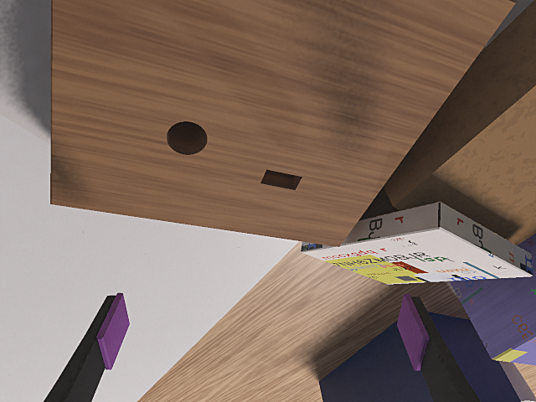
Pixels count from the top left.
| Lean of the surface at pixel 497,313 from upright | 0 degrees |
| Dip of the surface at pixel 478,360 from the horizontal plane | 90 degrees |
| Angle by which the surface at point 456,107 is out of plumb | 0 degrees |
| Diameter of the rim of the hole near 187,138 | 1 centimetre |
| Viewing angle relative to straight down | 45 degrees |
